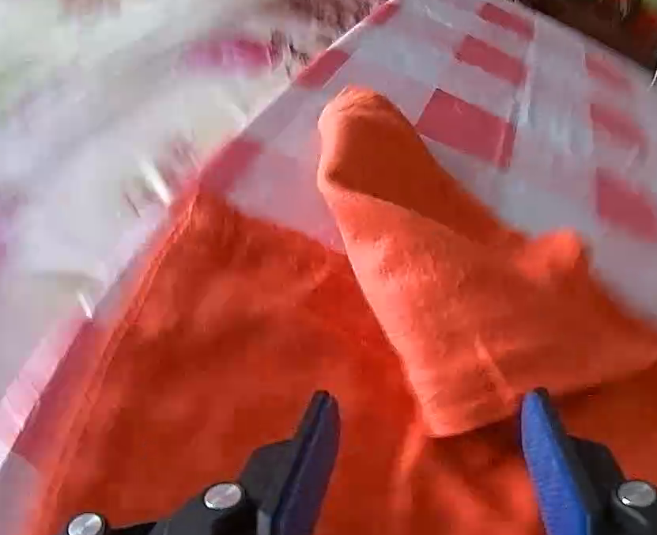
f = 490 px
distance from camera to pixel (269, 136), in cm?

around 22.7 centimeters

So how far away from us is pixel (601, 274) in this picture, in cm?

around 21.4 centimeters

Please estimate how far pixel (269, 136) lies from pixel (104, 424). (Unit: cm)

around 14.7 centimeters

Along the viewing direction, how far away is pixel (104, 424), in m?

around 0.137 meters

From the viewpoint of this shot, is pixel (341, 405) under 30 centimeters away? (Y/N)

Y

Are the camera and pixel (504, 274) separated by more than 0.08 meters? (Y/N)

Y

